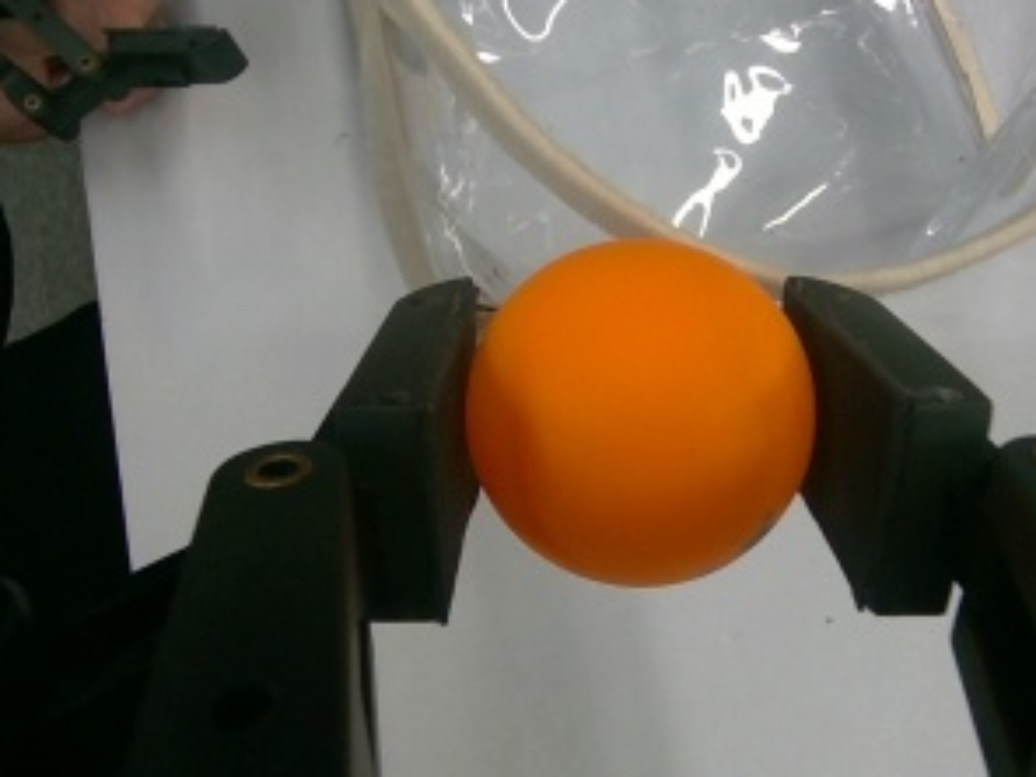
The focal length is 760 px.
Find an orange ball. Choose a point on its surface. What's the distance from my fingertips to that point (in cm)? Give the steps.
Where the fingertips would meet: pixel (635, 415), depth: about 11.2 cm
Orange ball: pixel (642, 386), depth: about 8.7 cm
Ahead = object depth - fingertip depth = 8.7 - 11.2 = -2.5 cm
Right of the fingertips: about -0.1 cm
Down from the fingertips: about -0.5 cm
Distance = sqrt(ahead^2 + right^2 + down^2) = sqrt((-2.5)^2 + (-0.1)^2 + (-0.5)^2) = 2.6 cm
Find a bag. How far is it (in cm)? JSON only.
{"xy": [838, 106], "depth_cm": 31.3}
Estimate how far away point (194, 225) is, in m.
0.35
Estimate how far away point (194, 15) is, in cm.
36.8
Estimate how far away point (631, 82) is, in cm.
32.9
